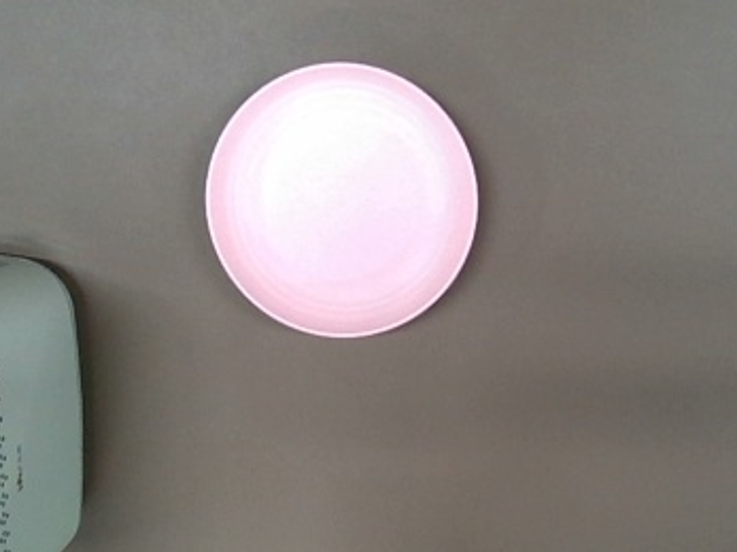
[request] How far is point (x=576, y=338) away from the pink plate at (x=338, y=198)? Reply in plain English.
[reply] roughly 21.3 cm
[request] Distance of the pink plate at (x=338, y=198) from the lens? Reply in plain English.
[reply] I'd say 62.4 cm.
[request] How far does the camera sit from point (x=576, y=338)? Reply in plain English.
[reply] It's about 63.5 cm away.
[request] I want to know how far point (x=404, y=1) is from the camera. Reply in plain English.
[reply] Close to 60.2 cm.
